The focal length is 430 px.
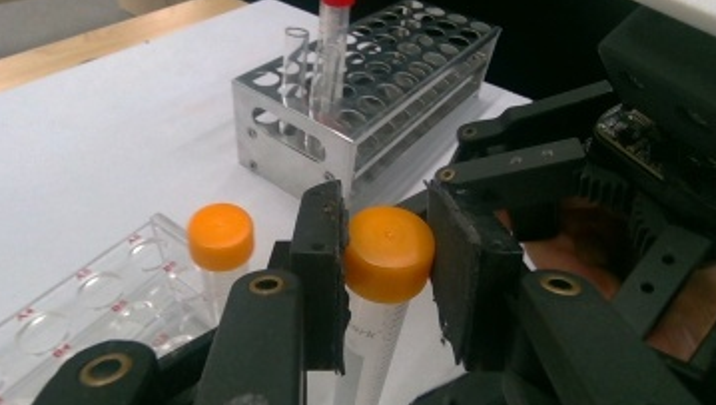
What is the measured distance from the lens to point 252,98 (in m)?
0.29

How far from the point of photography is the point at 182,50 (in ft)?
1.51

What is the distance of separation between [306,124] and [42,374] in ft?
0.61

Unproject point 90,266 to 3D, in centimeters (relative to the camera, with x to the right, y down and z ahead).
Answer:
(-11.3, 2.7, 17.7)

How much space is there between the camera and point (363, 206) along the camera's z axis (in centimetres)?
32.4

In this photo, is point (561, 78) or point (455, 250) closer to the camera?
point (455, 250)

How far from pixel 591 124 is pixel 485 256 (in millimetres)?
117

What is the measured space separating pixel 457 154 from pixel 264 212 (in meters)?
0.17

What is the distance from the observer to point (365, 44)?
355mm

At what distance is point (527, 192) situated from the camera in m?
0.15

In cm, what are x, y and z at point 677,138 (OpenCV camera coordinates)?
(9.7, -1.9, 13.5)

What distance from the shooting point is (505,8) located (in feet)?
2.91

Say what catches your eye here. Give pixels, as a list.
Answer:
- clear plastic tube [373, 348]

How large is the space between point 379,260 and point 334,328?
0.02 meters

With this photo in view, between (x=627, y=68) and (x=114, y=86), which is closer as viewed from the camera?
(x=627, y=68)

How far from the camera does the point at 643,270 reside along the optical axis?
0.391 feet

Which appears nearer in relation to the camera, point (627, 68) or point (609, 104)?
point (627, 68)

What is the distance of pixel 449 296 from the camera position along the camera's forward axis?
3.41 inches
